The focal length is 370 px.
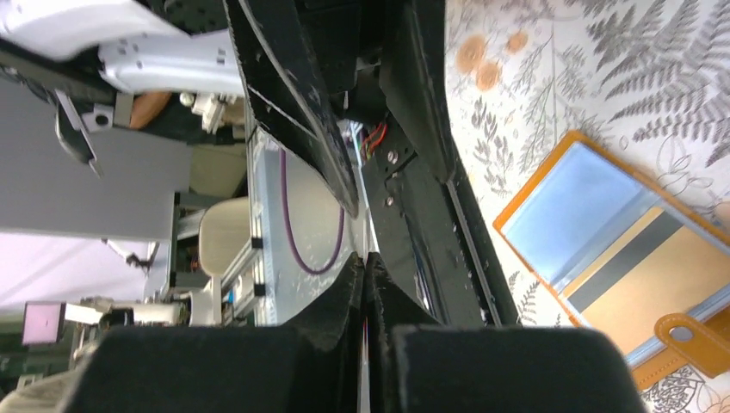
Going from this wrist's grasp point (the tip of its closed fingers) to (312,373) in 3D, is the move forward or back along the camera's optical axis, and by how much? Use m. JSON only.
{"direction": "back", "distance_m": 0.109}

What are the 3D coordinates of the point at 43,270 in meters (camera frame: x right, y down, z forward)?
(-2.376, 0.437, 2.691)

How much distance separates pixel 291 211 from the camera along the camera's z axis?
713 mm

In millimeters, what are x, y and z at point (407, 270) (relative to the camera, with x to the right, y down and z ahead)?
(44, 67, 421)

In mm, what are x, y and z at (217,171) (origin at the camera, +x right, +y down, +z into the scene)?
(-1044, -271, 2565)

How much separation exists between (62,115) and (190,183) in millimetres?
1983

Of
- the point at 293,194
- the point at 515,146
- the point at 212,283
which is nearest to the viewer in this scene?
the point at 515,146

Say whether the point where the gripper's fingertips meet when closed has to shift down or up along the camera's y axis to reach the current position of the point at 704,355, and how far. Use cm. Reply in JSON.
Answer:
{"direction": "down", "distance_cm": 5.9}

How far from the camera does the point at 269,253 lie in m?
0.780

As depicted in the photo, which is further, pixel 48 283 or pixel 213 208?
pixel 48 283

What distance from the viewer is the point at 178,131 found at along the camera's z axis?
1.428 metres

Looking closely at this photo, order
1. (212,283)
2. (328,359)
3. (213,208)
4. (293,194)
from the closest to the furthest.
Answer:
1. (328,359)
2. (293,194)
3. (212,283)
4. (213,208)

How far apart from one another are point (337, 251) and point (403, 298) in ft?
1.530

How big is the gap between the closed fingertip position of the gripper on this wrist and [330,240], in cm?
43.2

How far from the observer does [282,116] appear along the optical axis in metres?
0.187

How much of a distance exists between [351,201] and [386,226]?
11.92 inches

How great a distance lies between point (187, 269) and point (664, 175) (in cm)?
234.1

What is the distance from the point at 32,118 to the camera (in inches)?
69.68

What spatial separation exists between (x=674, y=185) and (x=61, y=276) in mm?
3583

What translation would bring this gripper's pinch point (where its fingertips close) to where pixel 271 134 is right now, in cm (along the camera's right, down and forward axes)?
(-4.8, -5.7, 3.8)

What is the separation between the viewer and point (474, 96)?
0.376 metres

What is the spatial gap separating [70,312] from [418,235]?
0.773 meters

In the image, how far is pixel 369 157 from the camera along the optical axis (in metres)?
0.513

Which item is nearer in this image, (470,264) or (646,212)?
(646,212)

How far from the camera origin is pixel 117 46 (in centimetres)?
37.3

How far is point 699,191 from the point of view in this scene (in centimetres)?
22.3

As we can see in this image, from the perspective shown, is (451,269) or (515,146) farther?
(451,269)
